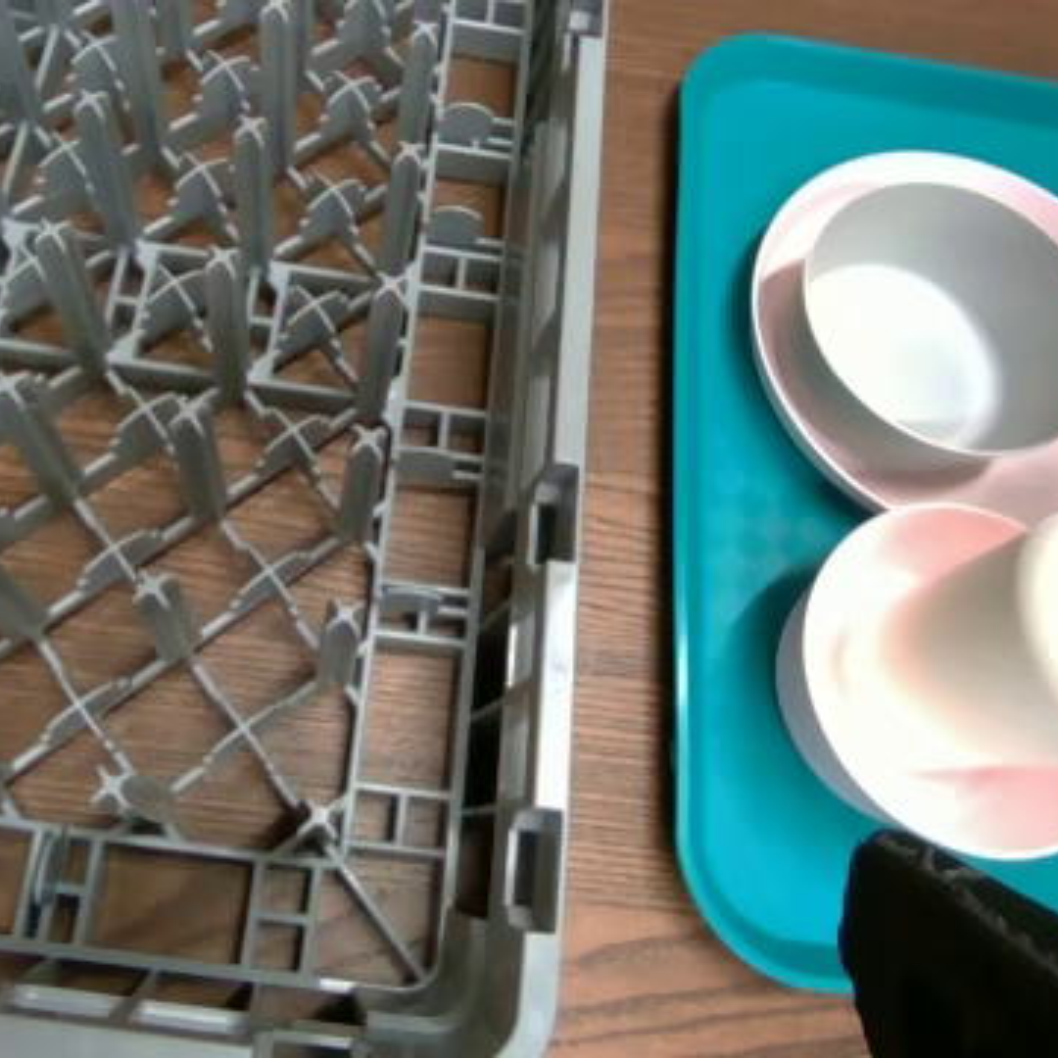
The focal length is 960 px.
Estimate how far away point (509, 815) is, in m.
0.26
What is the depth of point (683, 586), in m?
0.35
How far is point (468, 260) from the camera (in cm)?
38.7
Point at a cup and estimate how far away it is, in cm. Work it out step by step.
Location: (950, 307)
Endpoints: (928, 182), (975, 460)
Size in pixels = sqrt((975 - 928)**2 + (460 - 182)**2) = 282 px
Actual size ~ 11.6 cm
Distance from the camera = focal length * actual size / size in pixels = 960 * 11.6 / 282 = 39.5 cm
